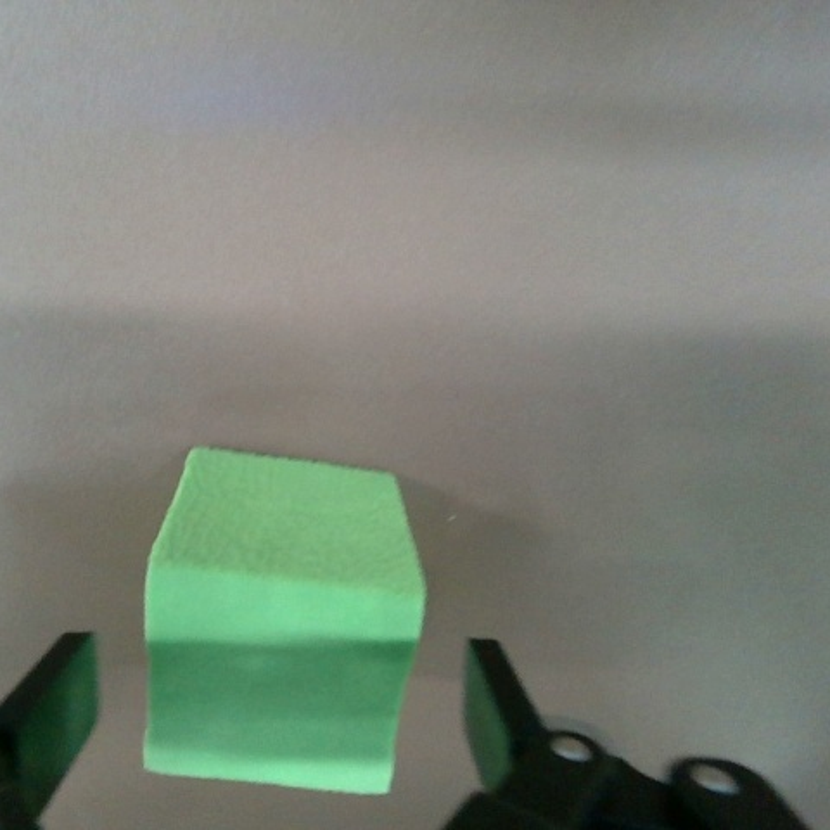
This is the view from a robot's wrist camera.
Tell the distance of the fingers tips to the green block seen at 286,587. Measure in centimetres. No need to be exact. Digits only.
4
